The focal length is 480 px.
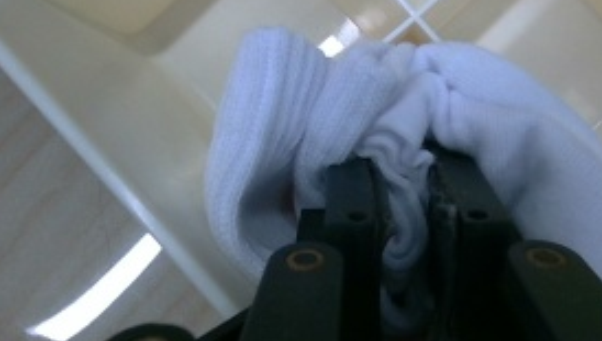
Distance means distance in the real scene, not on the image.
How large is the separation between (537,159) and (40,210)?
14.6 centimetres

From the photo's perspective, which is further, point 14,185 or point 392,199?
point 14,185

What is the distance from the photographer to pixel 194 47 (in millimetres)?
151

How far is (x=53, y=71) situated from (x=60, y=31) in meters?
0.026

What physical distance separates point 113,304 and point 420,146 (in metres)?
0.113

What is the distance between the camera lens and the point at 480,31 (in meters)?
0.141

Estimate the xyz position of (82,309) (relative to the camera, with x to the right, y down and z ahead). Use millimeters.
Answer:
(-67, 43, 158)

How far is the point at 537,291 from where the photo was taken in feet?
0.195

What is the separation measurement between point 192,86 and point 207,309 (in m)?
0.069

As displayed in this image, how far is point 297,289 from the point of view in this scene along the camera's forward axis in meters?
0.065

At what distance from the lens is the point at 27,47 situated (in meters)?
0.088

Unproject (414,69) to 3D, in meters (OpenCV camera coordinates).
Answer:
(0.023, -0.021, 0.095)

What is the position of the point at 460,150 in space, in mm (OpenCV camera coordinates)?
(32, -4, 93)

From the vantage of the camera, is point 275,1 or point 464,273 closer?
point 464,273

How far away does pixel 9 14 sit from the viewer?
9.3cm

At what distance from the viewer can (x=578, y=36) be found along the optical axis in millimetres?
137

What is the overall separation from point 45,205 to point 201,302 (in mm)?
57

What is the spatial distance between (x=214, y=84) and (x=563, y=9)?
0.111 m

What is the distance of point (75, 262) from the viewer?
158mm

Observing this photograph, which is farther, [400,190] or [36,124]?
[36,124]

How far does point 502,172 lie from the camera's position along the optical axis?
0.291 ft
